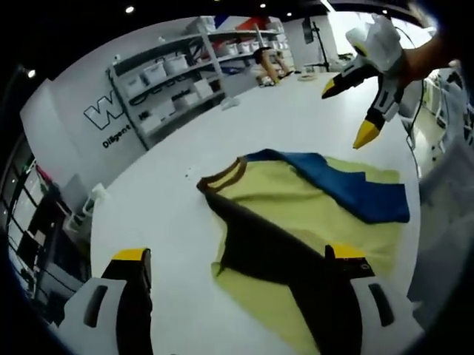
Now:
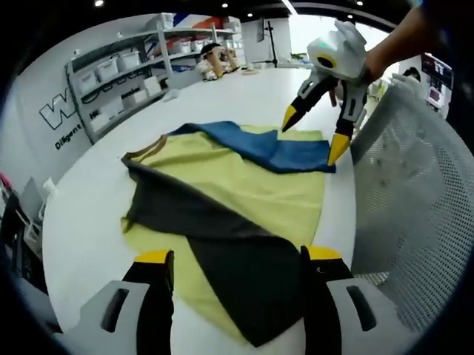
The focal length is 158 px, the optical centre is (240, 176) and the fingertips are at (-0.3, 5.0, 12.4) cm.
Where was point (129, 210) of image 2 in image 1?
[222, 256]
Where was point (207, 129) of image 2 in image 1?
[294, 162]
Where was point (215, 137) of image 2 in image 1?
[306, 176]
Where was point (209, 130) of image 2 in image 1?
[297, 164]
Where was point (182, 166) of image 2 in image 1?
[273, 206]
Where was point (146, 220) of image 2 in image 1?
[241, 266]
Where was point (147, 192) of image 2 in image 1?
[239, 237]
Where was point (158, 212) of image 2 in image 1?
[255, 260]
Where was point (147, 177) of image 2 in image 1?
[236, 217]
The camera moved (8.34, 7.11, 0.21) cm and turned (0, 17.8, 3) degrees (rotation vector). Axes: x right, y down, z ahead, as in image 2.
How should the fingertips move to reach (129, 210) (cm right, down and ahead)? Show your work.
In image 1: (222, 256)
Lens distortion: large, but it has little effect on this depth
With the camera's turn undone = (222, 256) rotated by (0, -17.8, -3) degrees = (174, 265)
Disparity in y = 265 - 210 = 55 px
Pixels from centre = 265 - 176 = 89 px
Depth = (focal length * move down - pixels from centre * move ahead) / disparity = (158 * 7.11 - 89 * 0.21) / 55 = (1123.38 - 18.69) / 55 = 1104.69 / 55 = 20.1 cm
Right of the camera ~ -17.6 cm
Down from the camera ~ 5.3 cm
Offset = (right, down, depth) - fingertips = (-17.6, 5.3, 20.1) - (-0.3, 5.0, 12.4) = (-17.3, 0.3, 7.7) cm
Between the fingers? no
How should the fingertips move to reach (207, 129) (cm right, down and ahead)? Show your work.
In image 1: (294, 162)
Lens distortion: too large to triangulate
Depth ~ 31.7 cm
Right of the camera ~ -7.0 cm
Down from the camera ~ -9.9 cm
Offset = (right, down, depth) - fingertips = (-7.0, -9.9, 31.7) - (-0.3, 5.0, 12.4) = (-6.7, -14.9, 19.3) cm
Between the fingers? no
